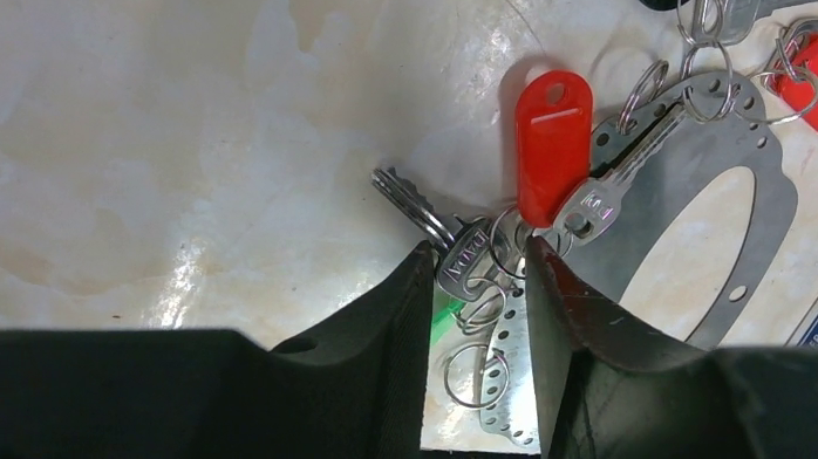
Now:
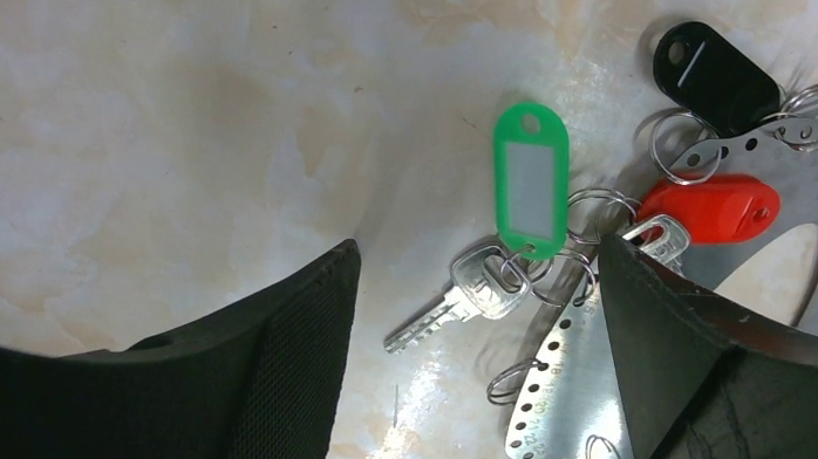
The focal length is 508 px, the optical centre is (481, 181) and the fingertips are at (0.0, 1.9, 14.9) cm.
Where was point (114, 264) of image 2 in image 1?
[35, 162]
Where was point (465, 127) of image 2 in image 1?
out of view
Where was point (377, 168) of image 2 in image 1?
[389, 44]
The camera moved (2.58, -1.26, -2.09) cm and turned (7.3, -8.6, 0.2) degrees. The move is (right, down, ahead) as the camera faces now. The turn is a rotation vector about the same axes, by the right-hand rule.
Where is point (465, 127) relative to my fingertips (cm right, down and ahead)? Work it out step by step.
Same point in image 1: out of view, so can't triangulate
Depth ~ 14.3 cm
Right of the camera = (x - centre x) * depth / focal length = (465 - 481) * 14.3 / 508 = -0.5 cm
Down from the camera = (y - centre y) * depth / focal length = (127 - 181) * 14.3 / 508 = -1.5 cm
Offset = (right, down, depth) - fingertips = (-0.5, -1.5, 14.3) - (0.0, 1.9, 14.9) = (-0.5, -3.4, -0.6) cm
Would the fingertips close on that exact spot? no
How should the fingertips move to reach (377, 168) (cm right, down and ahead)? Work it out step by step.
Same point in image 1: (389, 44)
Lens distortion: small
Without the rotation = (389, 44) rotated by (-7.3, 8.6, -0.2) degrees = (467, 113)
Disparity in x = 467 - 377 = 90 px
Pixels from centre = 467 - 481 = -14 px
Depth = (focal length * move right - pixels from centre * move ahead) / disparity = (508 * 2.58 - (-14) * (-2.09)) / 90 = (1310.64 - 29.26) / 90 = 1281.38 / 90 = 14.2 cm
Right of the camera = (x - centre x) * depth / focal length = (377 - 481) * 14.2 / 508 = -2.9 cm
Down from the camera = (y - centre y) * depth / focal length = (168 - 181) * 14.2 / 508 = -0.4 cm
Offset = (right, down, depth) - fingertips = (-2.9, -0.4, 14.2) - (0.0, 1.9, 14.9) = (-2.9, -2.3, -0.7) cm
Would the fingertips close on that exact spot? no
